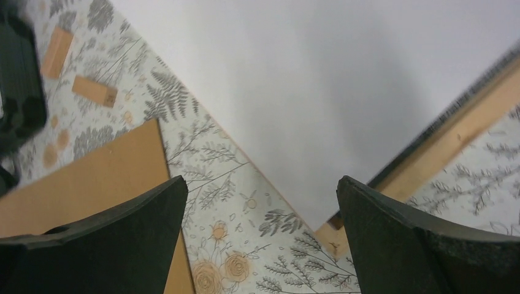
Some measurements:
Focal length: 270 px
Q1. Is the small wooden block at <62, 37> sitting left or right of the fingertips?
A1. Left

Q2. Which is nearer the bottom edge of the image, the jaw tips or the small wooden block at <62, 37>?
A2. The jaw tips

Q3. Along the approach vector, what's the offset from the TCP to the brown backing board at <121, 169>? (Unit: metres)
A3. 0.110 m

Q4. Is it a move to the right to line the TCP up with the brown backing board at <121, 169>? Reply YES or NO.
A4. NO

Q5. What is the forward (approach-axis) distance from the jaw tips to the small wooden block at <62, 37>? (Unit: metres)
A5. 0.297 m

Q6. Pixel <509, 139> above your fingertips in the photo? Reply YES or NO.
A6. YES

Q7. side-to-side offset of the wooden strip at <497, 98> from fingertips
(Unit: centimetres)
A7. 14.9 cm right

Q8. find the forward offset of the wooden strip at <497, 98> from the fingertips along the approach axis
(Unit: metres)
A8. 0.050 m

